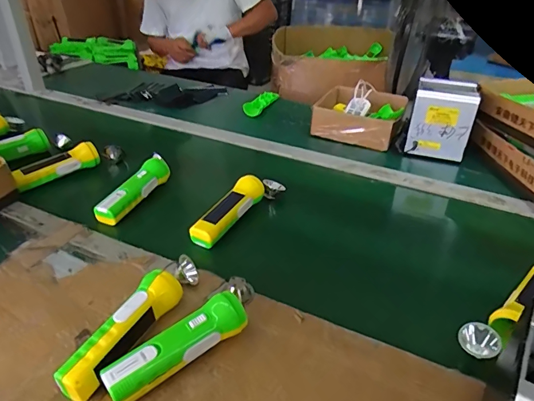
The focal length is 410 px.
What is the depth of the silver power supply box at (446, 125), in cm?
91.3
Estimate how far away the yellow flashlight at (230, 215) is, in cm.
71.6
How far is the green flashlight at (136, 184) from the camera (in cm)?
75.6
